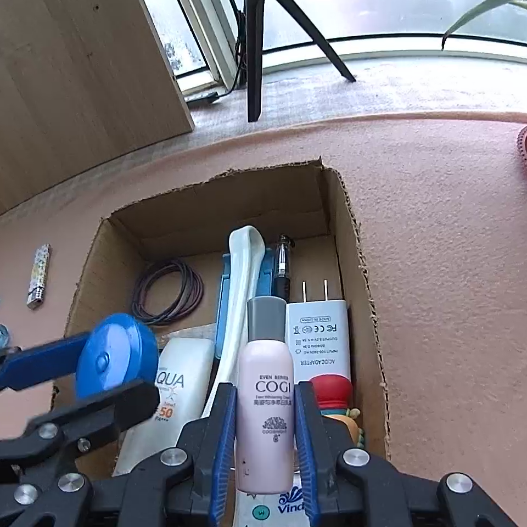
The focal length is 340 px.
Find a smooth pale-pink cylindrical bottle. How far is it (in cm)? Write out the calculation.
Location: (263, 433)
Endpoints: (237, 395), (292, 395)
Span in the image = 292 − 237 = 55 px
Physical span ≈ 1.8 cm
Distance from the camera = focal length × physical span ÷ span in the image = 340 × 1.8 ÷ 55 = 11.1 cm
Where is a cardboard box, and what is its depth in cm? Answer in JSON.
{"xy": [303, 202], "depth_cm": 21.6}
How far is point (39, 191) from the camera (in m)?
0.436
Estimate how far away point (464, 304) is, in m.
0.190
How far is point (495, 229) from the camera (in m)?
0.206
